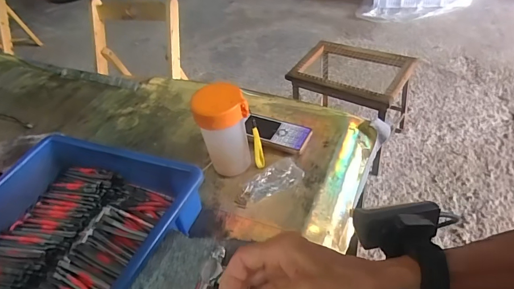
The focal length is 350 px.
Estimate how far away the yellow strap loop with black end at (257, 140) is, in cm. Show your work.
Edges: (252, 119), (262, 168)
Real span across the view ≈ 7.1 cm
Apparent span = √((262 − 252)² + (168 − 119)²) = 50 px
Depth = focal length × real span ÷ apparent span = 350 × 7.1 ÷ 50 = 49.7 cm
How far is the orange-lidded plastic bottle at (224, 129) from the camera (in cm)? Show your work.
Edges: (208, 84), (244, 172)
Real span across the view ≈ 13.5 cm
Apparent span = √((244 − 208)² + (172 − 84)²) = 95 px
Depth = focal length × real span ÷ apparent span = 350 × 13.5 ÷ 95 = 49.7 cm
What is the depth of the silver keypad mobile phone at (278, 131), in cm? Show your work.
Edges: (245, 124), (309, 139)
Real span across the view ≈ 10.8 cm
Apparent span = √((309 − 245)² + (139 − 124)²) = 66 px
Depth = focal length × real span ÷ apparent span = 350 × 10.8 ÷ 66 = 57.3 cm
